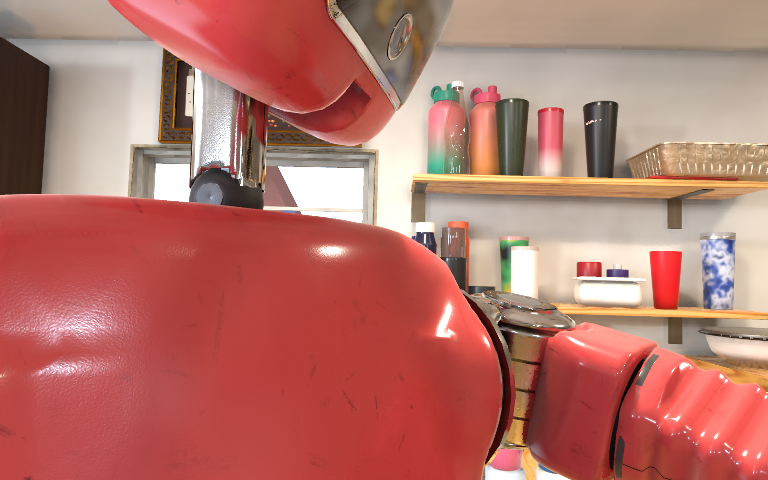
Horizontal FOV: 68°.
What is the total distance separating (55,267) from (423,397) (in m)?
0.188

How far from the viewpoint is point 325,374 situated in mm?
247

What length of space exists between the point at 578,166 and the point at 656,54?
44.4 cm

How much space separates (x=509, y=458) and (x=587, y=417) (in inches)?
34.68

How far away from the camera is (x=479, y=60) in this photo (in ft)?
6.029

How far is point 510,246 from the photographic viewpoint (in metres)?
1.691

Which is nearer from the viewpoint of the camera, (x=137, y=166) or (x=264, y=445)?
(x=264, y=445)

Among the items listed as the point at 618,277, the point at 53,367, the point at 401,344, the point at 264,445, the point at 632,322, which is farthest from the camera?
the point at 632,322

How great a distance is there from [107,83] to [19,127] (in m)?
0.296

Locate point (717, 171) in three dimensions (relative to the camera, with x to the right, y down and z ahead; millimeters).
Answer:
(901, -185, 1539)

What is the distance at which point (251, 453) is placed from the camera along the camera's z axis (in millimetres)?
217

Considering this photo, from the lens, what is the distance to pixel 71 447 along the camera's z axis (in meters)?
0.187

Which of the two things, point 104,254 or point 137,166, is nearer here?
point 104,254

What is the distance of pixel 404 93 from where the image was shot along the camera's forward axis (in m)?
0.332

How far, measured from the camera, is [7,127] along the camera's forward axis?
166.9cm

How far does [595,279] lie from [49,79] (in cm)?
182.2

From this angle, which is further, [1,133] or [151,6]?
[1,133]

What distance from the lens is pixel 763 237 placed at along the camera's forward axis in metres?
1.783

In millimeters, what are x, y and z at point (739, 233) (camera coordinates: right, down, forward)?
(1115, -20, 1785)

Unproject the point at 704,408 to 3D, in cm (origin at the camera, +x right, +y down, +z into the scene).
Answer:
(19.2, 10.1, 34.1)

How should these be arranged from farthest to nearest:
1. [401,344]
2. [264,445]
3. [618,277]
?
[618,277], [401,344], [264,445]

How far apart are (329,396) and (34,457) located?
0.357ft

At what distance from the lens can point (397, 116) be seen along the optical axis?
183.2cm
